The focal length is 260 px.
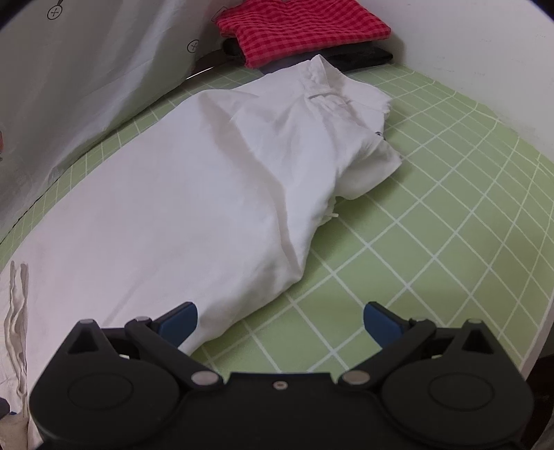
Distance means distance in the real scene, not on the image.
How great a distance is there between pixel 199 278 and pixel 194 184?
0.325 ft

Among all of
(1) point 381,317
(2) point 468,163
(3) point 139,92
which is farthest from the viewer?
(3) point 139,92

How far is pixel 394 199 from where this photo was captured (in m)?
0.222

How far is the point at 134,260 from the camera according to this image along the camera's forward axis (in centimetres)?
19.3

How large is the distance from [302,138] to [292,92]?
8.1 centimetres

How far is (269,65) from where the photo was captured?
0.312 meters

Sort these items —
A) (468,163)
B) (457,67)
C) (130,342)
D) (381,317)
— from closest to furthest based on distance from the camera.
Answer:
(130,342) → (381,317) → (468,163) → (457,67)

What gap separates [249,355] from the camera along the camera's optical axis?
16.9 cm

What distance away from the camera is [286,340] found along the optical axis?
0.173 metres

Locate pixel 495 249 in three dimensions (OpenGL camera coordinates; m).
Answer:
(0.198, -0.007, -0.183)

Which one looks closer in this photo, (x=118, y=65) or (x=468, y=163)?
(x=468, y=163)

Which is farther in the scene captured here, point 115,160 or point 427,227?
point 115,160

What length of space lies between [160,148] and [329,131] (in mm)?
195

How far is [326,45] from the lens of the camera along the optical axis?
0.290 meters

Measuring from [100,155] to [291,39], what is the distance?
0.349 metres

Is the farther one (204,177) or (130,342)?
(204,177)

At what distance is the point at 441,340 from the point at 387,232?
14.2 centimetres

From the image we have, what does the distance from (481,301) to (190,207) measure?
0.259 m

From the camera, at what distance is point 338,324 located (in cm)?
17.4

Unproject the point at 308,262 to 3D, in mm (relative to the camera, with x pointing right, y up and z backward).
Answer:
(19, -16, -201)

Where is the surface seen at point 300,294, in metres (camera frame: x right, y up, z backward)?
(0.012, -0.038, -0.189)

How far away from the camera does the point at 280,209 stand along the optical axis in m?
0.198

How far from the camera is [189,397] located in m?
0.048
